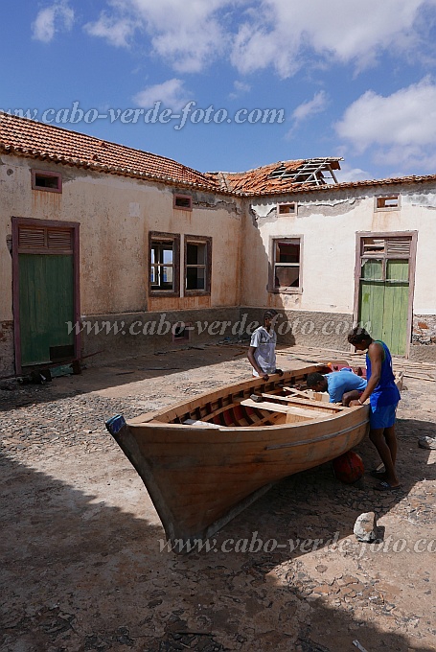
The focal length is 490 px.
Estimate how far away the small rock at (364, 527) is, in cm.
413.7
